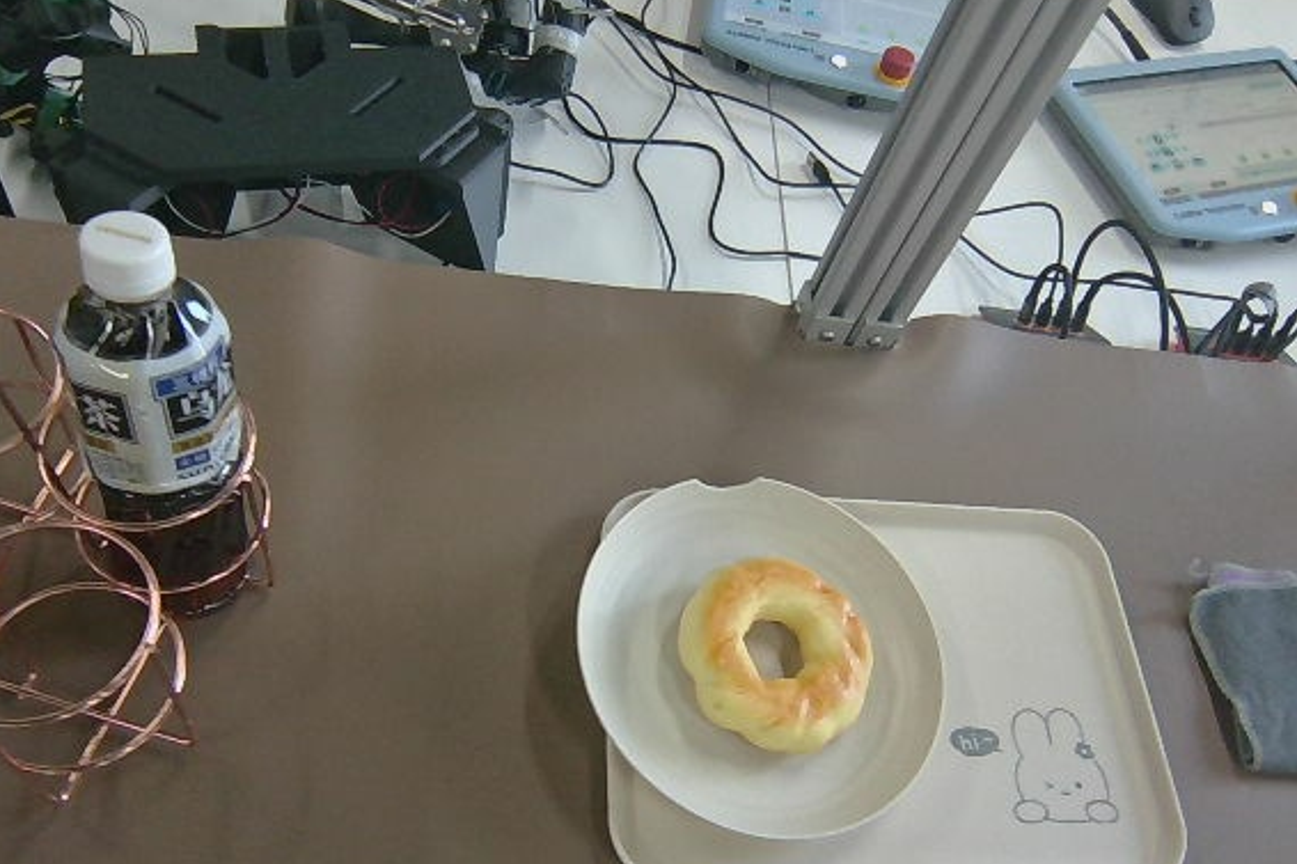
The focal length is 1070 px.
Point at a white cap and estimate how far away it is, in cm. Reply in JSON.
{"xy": [127, 253], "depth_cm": 37.7}
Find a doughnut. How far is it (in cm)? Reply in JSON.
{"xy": [782, 716], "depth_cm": 52.6}
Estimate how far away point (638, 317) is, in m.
0.682
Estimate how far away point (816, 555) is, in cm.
60.2
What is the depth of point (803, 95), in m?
0.983
